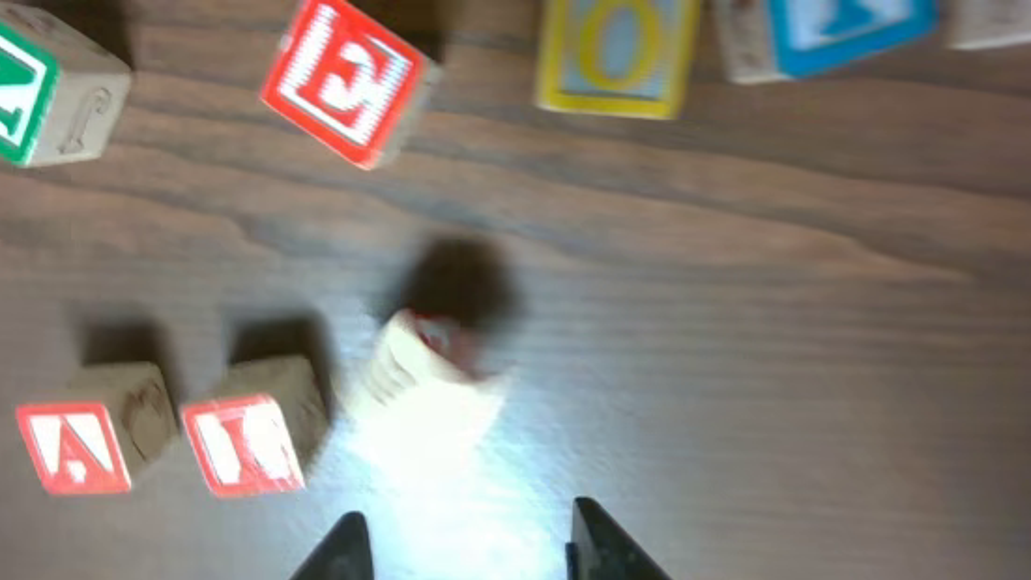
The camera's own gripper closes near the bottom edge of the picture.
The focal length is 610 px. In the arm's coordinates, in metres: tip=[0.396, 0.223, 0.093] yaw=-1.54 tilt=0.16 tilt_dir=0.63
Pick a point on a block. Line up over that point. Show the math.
Block: at (25, 85)
Spot straight below the gripper: (476, 403)
Gap right in the picture ≈ -0.110 m
Gap up in the picture ≈ 0.076 m
Picture right, in the arm's axes = (cos(yaw), sin(yaw)) = (cos(-1.54), sin(-1.54)) = (0.031, -1.000)
Picture up, in the arm's axes = (-sin(yaw), cos(yaw)) = (1.000, 0.031)
Move = gap right × picture right + gap up × picture up = -0.110 × (0.031, -1.000) + 0.076 × (1.000, 0.031) = (0.073, 0.112) m
New position = tip + move = (0.396, 0.223) + (0.073, 0.112) = (0.469, 0.335) m
Distance to move = √(0.073² + 0.112²) = 0.134 m
Lined up before the move (within 0.02 m)? 0.134 ≥ 0.02, so no
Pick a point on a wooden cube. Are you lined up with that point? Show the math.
Wooden cube: at (616, 45)
Spot straight below the gripper: (476, 403)
Gap right in the picture ≈ 0.029 m
Gap up in the picture ≈ 0.082 m
Picture right, in the arm's axes = (cos(yaw), sin(yaw)) = (cos(-1.54), sin(-1.54)) = (0.031, -1.000)
Picture up, in the arm's axes = (-sin(yaw), cos(yaw)) = (1.000, 0.031)
Move = gap right × picture right + gap up × picture up = 0.029 × (0.031, -1.000) + 0.082 × (1.000, 0.031) = (0.083, -0.026) m
New position = tip + move = (0.396, 0.223) + (0.083, -0.026) = (0.479, 0.197) m
Distance to move = √(0.083² + (-0.026)²) = 0.087 m
Lined up (within 0.02 m)? 0.087 ≥ 0.02, so no
